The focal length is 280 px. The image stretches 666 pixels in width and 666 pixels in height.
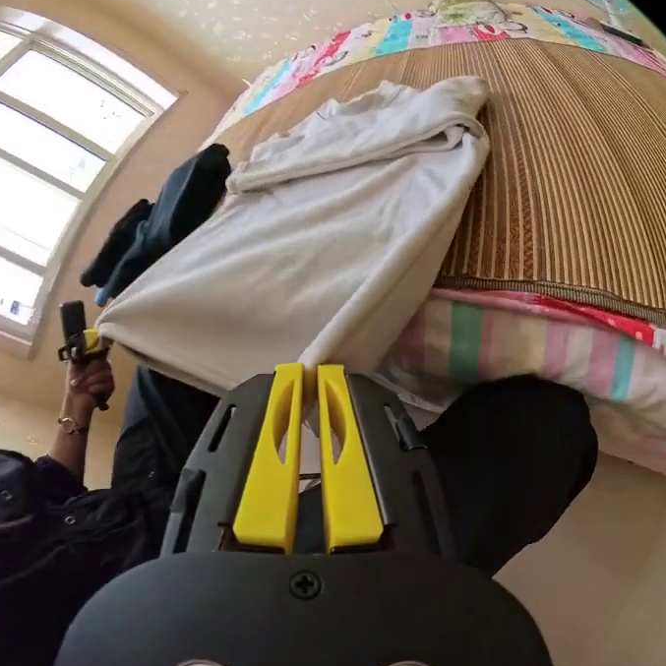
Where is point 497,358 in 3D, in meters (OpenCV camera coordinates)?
(0.162, 0.021, 0.246)

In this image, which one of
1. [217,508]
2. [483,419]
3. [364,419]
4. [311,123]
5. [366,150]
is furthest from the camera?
[311,123]

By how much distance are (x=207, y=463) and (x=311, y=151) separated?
1.742 feet

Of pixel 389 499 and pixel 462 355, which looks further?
pixel 462 355

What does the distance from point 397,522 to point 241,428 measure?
0.054 m

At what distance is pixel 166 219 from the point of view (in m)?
0.623

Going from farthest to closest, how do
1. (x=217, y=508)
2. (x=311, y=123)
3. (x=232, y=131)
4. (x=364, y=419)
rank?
(x=232, y=131), (x=311, y=123), (x=364, y=419), (x=217, y=508)

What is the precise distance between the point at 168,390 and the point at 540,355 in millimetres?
566

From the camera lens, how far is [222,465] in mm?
67

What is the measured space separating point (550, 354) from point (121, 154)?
2.204 m

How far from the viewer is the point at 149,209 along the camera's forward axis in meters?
0.796

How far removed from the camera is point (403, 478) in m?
0.068

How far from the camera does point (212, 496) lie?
58 millimetres

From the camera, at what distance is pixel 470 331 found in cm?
25.9

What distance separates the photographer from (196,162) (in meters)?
0.644

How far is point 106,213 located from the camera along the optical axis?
1.236 m

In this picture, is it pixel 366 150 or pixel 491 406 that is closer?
pixel 491 406

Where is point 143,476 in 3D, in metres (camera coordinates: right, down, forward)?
(-0.333, 0.245, 0.366)

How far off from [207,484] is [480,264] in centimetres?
29.3

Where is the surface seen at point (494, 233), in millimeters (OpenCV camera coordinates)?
(173, -110, 264)

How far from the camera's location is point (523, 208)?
0.835ft

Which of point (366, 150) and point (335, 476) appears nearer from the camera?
point (335, 476)

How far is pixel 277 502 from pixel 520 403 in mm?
254
